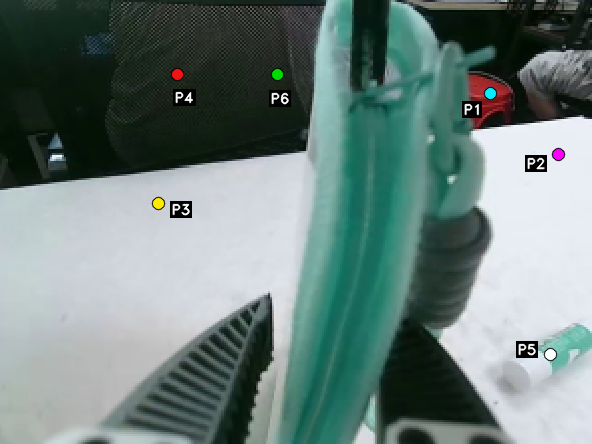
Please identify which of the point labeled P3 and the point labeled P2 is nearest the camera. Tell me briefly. The point labeled P3, by the look of it.
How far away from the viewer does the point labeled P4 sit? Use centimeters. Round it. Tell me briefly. It's 57 centimeters away.
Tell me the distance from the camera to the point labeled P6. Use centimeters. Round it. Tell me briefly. 64 centimeters from the camera.
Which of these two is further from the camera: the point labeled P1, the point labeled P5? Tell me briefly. The point labeled P1 is the farther one.
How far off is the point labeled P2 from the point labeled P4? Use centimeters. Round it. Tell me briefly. Roughly 52 centimeters in a straight line.
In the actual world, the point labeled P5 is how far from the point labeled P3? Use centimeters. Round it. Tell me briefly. 35 centimeters or so.
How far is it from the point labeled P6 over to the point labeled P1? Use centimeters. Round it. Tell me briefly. About 140 centimeters apart.
